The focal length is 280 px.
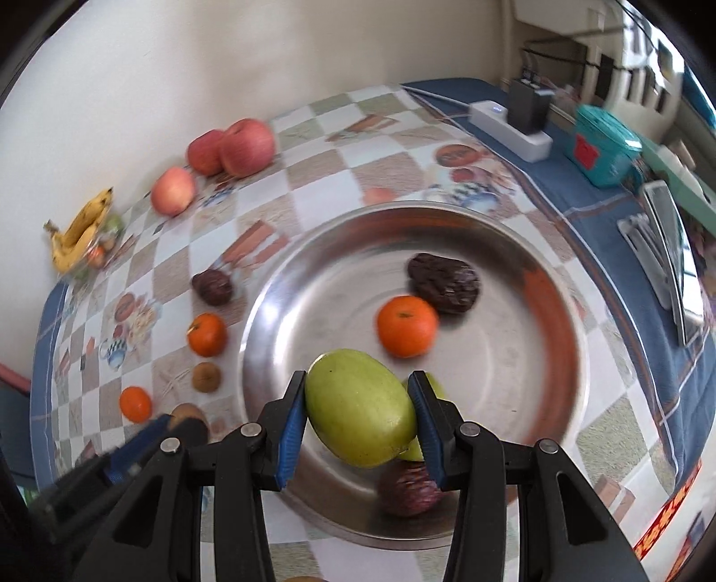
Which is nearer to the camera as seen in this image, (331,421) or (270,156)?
(331,421)

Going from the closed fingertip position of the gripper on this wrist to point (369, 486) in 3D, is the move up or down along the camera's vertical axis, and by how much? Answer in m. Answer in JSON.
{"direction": "down", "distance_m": 0.077}

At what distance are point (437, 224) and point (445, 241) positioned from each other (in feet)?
0.05

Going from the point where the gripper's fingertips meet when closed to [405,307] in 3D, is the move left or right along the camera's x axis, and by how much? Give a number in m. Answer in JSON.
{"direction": "right", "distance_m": 0.028}

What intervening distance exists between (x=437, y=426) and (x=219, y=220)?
300 millimetres

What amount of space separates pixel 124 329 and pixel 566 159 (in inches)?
23.49

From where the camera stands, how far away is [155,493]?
0.05 m

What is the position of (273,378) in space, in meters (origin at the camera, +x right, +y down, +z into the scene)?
(-0.059, 0.049, 0.183)

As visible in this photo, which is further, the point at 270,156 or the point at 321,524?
the point at 270,156

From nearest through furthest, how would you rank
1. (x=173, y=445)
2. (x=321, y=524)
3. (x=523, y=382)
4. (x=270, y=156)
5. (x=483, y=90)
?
(x=173, y=445)
(x=321, y=524)
(x=523, y=382)
(x=270, y=156)
(x=483, y=90)

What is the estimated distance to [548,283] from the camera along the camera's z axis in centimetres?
15.2

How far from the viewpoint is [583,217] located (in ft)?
0.62

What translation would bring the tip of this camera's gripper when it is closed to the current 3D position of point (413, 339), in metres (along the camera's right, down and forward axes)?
(0.032, -0.018, 0.029)

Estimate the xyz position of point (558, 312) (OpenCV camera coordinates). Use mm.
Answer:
(133, 3, 146)

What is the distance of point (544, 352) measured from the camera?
0.506ft

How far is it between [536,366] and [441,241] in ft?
0.38

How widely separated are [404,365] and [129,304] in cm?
33.5

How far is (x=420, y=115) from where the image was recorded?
1.018ft

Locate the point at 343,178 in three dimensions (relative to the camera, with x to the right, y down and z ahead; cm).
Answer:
(-1.3, -13.1, 25.6)

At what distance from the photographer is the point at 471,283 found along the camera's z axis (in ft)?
0.54

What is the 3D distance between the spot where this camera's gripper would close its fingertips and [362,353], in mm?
28

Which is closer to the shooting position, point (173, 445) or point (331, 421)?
point (173, 445)

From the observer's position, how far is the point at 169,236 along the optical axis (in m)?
0.29

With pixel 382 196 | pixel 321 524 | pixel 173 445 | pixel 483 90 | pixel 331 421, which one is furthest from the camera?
pixel 483 90

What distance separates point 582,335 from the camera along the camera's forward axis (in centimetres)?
12.9

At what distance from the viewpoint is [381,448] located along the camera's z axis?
8.6cm

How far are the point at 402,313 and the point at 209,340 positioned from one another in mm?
147
